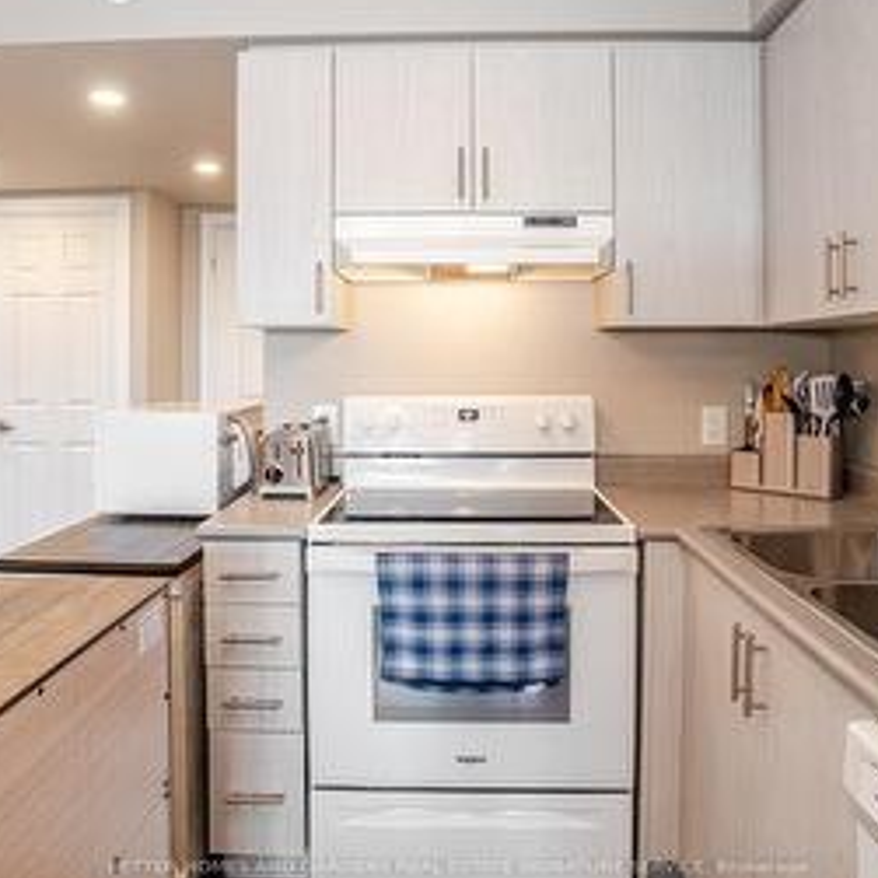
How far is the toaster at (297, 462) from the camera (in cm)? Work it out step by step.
Edge pixels: (298, 421), (298, 497)
True size: about 21.9 cm
Size in the image = 497 - 421 = 76 px
Focal length: about 830 px
Depth = focal length * true size / size in the image = 830 * 21.9 / 76 = 239.2 cm
